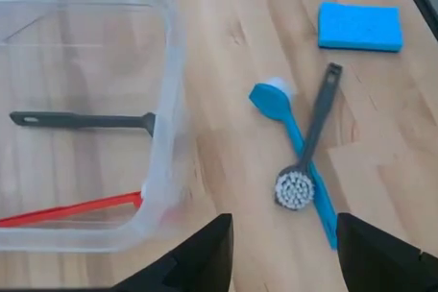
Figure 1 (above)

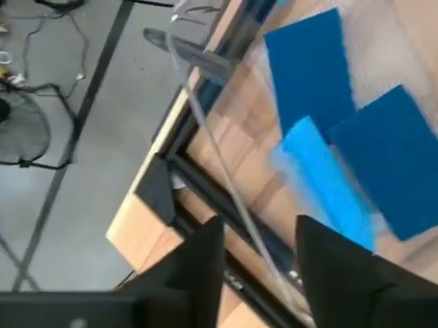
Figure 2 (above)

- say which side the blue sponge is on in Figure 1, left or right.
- Right.
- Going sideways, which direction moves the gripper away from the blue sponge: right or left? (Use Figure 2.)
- Left.
